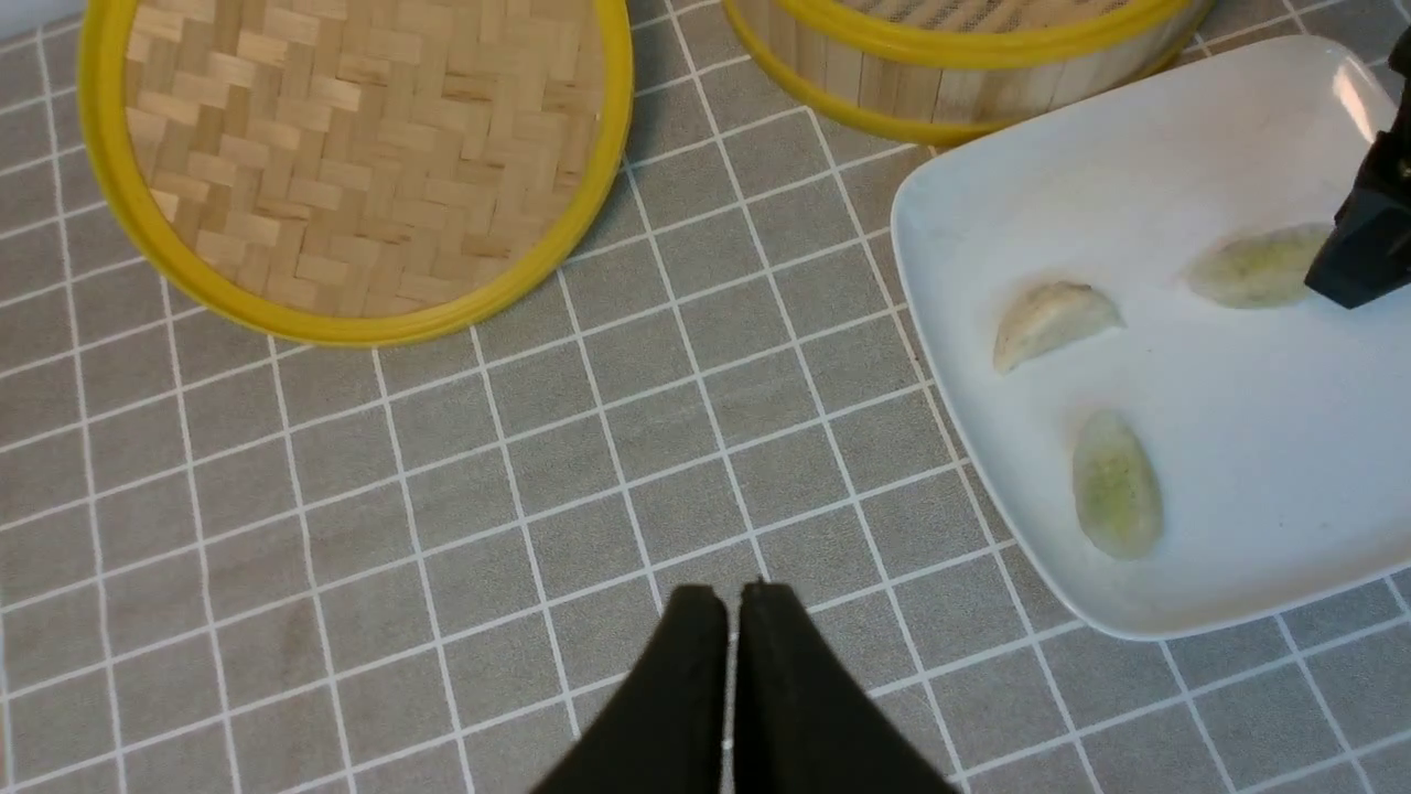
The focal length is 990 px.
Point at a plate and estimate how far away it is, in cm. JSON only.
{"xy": [1268, 440], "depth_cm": 42.0}
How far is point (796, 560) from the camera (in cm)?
42.6
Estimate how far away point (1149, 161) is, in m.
0.462
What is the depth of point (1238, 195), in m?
0.455
